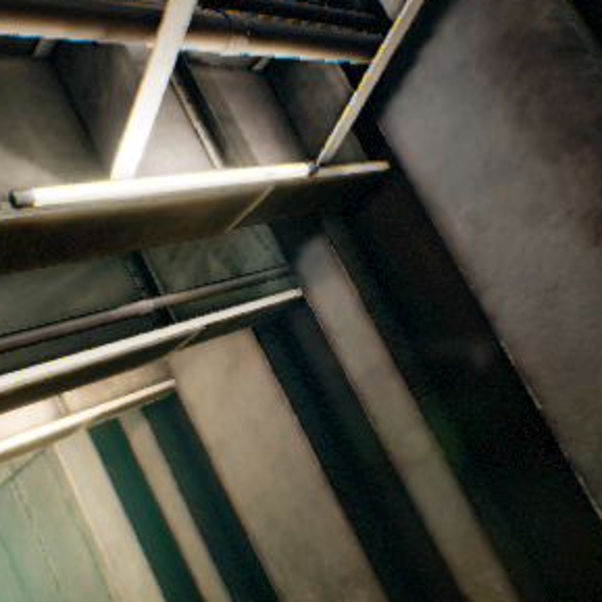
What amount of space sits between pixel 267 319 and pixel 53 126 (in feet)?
11.0

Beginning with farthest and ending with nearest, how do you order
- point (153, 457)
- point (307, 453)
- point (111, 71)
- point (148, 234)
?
point (153, 457)
point (307, 453)
point (148, 234)
point (111, 71)

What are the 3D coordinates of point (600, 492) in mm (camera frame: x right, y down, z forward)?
(2142, 1370, 4689)

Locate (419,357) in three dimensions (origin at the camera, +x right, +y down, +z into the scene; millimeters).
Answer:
(1059, 506, 5890)

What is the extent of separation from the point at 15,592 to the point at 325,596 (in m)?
11.4

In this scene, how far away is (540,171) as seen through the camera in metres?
4.51

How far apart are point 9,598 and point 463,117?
15883 millimetres

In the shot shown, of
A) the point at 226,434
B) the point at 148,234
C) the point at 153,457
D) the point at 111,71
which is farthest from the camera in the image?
the point at 153,457

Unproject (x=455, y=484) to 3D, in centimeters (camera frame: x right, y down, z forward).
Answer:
(129, 153, 550)

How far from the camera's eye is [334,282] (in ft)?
19.4

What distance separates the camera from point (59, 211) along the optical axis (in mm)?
3482

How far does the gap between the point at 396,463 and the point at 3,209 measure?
394cm

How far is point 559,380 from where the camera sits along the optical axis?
4722mm

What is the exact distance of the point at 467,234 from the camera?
4.97 metres

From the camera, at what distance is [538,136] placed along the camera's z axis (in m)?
4.47

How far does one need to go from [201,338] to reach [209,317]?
0.48 metres

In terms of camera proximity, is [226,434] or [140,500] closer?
[226,434]

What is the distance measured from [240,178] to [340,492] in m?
3.56

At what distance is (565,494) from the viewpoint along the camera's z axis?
526 cm

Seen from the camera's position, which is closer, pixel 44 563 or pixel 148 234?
pixel 148 234

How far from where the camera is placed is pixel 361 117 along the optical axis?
5.81 metres

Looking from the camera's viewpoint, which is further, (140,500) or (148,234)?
(140,500)

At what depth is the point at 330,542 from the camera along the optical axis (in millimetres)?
6681
